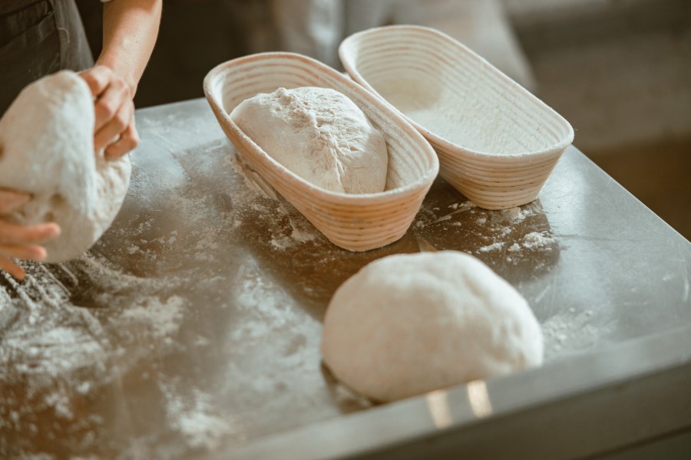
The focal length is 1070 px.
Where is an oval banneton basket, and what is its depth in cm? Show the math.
Position in the image: (305, 195)
Opposite edges: (220, 64), (411, 218)
Size in pixels = √((411 − 220)² + (218 − 64)²) = 245 px
Physical size ≈ 25.3 cm
Distance = focal length × physical size / size in pixels = 1070 × 25.3 / 245 = 110.5 cm
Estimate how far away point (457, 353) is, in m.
0.907
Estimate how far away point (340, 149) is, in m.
1.107
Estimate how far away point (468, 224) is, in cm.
113.3
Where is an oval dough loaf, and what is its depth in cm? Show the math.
Position in the image: (426, 326)
Opposite edges: (323, 333), (535, 320)
Size in pixels = √((535 − 323)² + (333 − 320)²) = 212 px
Physical size ≈ 18.2 cm
Distance = focal length × physical size / size in pixels = 1070 × 18.2 / 212 = 91.9 cm
